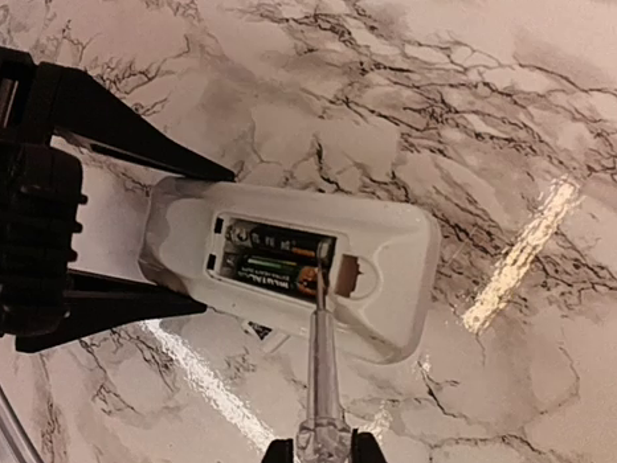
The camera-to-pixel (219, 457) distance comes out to 19.5 cm.
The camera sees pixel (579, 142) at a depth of 18.1 cm.
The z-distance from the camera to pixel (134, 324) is 22.7 cm.
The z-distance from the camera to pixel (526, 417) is 16.1 cm.
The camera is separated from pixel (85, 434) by 22.0 cm.
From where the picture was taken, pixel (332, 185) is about 21.2 cm away.
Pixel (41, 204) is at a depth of 6.7 cm.
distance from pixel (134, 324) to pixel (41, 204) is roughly 17.5 cm
